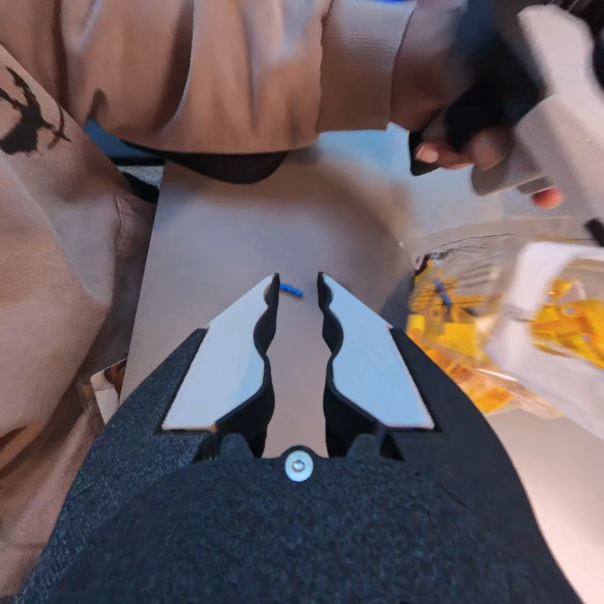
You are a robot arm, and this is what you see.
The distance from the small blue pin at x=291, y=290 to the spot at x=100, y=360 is 15.3 cm.
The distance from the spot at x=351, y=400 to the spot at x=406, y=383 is 1.8 cm.
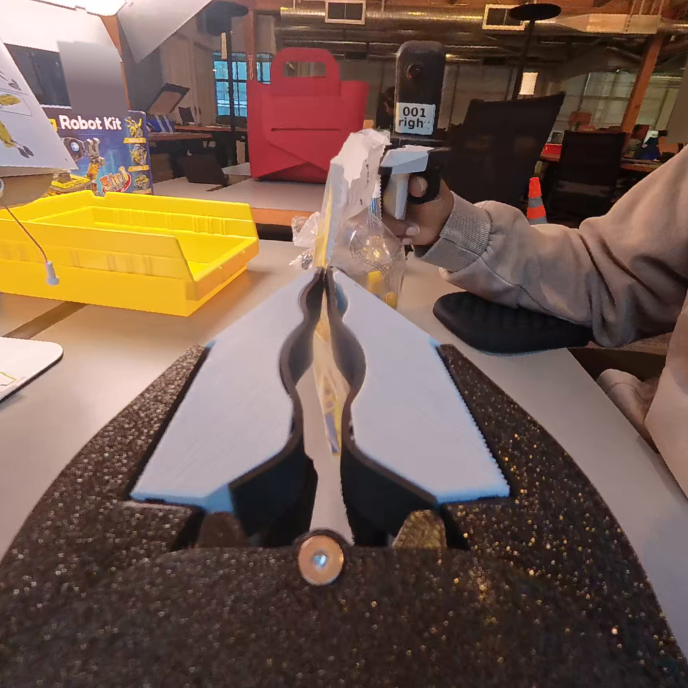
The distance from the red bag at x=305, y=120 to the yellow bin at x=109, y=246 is 78.2 cm.
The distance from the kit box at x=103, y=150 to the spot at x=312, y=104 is 58.6 cm.
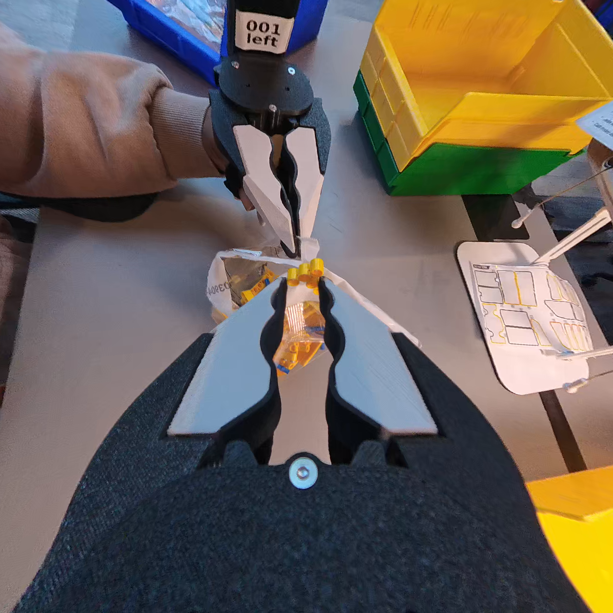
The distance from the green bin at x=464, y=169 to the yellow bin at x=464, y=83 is 21.4 cm.
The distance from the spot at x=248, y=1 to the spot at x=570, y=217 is 234.6 cm.
